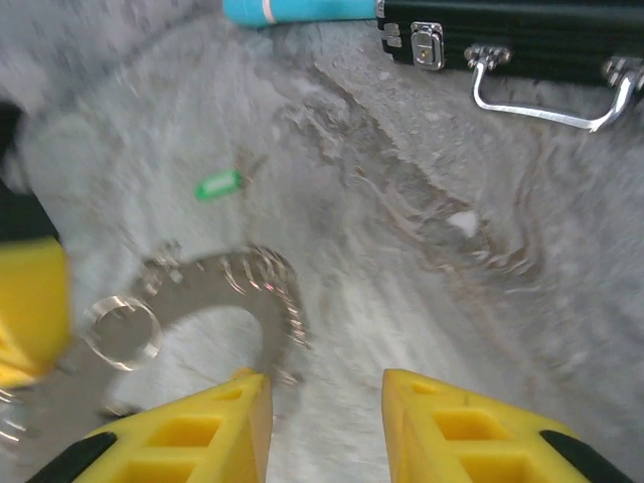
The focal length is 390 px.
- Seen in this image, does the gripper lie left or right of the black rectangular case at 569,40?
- Left.
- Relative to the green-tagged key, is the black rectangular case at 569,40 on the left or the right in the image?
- Right.
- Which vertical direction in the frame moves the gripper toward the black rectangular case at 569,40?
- Up.
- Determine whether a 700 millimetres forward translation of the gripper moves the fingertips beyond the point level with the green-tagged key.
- Yes.
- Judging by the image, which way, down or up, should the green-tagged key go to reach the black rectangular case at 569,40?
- Up.
